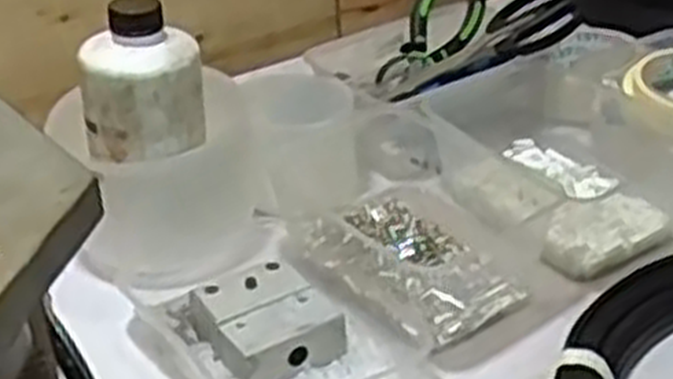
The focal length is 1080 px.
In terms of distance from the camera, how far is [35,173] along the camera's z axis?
1.159 feet

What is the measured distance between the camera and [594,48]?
0.878m

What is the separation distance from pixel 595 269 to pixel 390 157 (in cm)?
17.8

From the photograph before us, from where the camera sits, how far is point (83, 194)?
1.113ft

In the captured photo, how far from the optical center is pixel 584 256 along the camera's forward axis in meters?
0.658

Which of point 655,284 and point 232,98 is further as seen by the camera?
point 232,98

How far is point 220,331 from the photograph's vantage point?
0.593 meters

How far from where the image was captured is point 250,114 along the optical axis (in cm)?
71.0

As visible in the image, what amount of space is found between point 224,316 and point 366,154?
214mm

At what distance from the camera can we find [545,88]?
79.6 cm

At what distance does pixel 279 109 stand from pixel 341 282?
0.142 meters

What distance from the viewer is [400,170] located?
768 millimetres

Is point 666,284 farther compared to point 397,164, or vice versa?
point 397,164

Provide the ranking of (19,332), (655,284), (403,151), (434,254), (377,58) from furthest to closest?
(377,58) → (403,151) → (434,254) → (655,284) → (19,332)

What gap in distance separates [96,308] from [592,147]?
0.379 metres

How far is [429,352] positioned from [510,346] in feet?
0.161

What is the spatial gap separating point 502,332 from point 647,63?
239 mm

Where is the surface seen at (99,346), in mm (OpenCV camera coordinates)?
(-136, 90, 633)

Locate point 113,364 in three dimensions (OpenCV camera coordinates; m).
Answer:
(-0.126, 0.099, 0.620)

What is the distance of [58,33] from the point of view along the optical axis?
96.3 centimetres

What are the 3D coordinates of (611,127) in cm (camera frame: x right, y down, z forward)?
(19.8, -4.5, 76.2)

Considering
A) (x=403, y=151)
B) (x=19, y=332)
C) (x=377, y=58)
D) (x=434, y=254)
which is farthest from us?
(x=377, y=58)

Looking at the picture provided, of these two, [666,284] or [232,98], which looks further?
[232,98]
